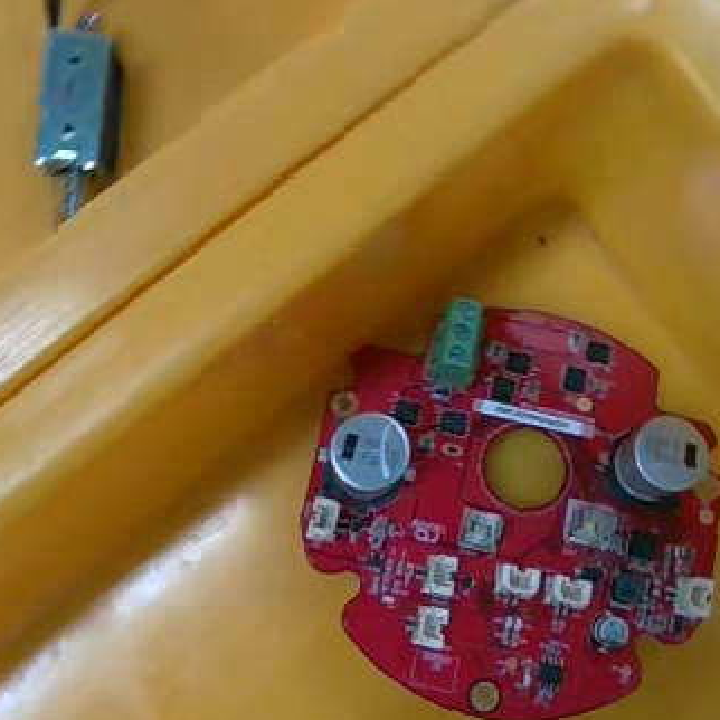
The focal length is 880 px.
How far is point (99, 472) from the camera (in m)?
0.14
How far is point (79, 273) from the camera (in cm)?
13.6
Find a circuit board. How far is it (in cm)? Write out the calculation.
Position in the image: (396, 479)
Edge pixels: (310, 482), (714, 549)
Apparent size = sqrt((714 - 310)^2 + (549 - 482)^2) = 410 px
Physical size: about 9.1 cm
Depth = focal length * physical size / apparent size = 880 * 9.1 / 410 = 19.5 cm
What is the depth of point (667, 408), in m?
0.21
